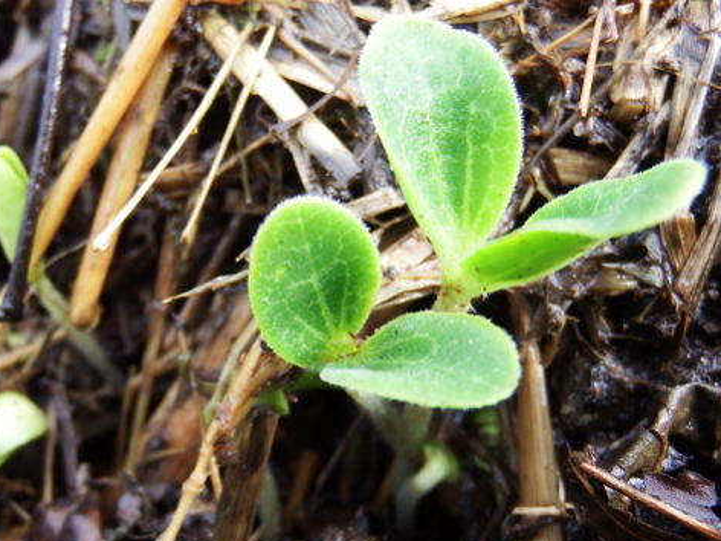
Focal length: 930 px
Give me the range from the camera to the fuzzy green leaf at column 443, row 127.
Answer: 4.3 inches.
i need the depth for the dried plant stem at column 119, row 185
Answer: 5.6 inches.
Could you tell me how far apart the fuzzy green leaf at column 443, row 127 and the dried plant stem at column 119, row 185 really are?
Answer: 2.2 inches.
